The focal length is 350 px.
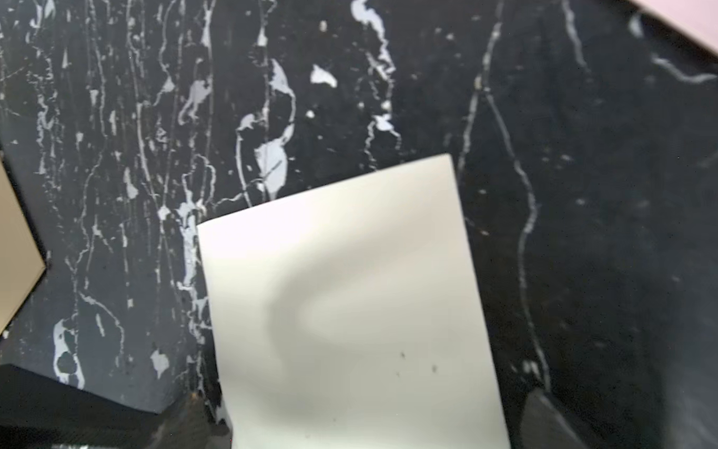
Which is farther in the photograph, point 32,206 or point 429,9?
point 32,206

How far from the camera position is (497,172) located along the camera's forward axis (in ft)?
0.328

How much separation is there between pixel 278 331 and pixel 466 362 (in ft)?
0.217

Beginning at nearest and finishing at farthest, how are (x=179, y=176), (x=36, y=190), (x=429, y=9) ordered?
(x=429, y=9), (x=179, y=176), (x=36, y=190)

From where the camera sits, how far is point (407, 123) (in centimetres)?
11.0

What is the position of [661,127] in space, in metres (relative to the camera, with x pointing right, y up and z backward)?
(0.074, 0.022, -0.084)

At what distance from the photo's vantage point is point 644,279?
0.087m

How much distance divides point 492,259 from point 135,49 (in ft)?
0.579

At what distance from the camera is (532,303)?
3.85 inches

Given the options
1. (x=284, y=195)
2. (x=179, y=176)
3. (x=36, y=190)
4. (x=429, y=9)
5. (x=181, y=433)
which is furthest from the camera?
(x=36, y=190)

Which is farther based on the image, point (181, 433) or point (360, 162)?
point (360, 162)

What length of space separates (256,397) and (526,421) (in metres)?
0.093

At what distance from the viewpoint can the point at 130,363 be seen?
169 mm

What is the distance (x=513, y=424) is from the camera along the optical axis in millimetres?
101

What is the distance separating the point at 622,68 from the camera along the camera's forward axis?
87mm

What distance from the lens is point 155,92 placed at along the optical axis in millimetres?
158

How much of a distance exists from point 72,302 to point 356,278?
0.538 feet

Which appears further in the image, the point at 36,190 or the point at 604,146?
the point at 36,190

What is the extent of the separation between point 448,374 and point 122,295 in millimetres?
152

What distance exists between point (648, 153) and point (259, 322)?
130mm

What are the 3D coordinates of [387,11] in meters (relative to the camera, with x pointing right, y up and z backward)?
(0.009, 0.065, -0.112)

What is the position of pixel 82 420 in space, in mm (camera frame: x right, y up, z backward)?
(-80, -53, -107)

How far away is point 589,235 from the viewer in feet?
0.300
